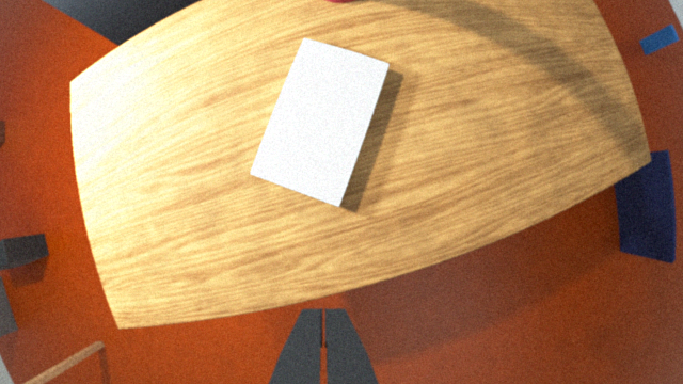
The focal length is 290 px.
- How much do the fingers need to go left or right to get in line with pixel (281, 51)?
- Measured sideways from the fingers, the position of pixel (281, 51) is 6.2 cm left.
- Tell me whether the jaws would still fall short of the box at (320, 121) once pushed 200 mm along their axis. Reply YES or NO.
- YES.
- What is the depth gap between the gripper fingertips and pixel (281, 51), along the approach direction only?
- Pixel (281, 51) lies ahead of the gripper tips, along the gripper axis, by 36.3 cm.
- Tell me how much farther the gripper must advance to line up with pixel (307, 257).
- In the pointing direction, the distance still to close between the jaws and pixel (307, 257) is 24.8 cm.
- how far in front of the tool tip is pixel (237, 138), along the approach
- To be level with pixel (237, 138), the gripper must still advance 31.8 cm.
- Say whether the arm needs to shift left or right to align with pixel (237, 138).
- The lateral correction needed for pixel (237, 138) is to the left.
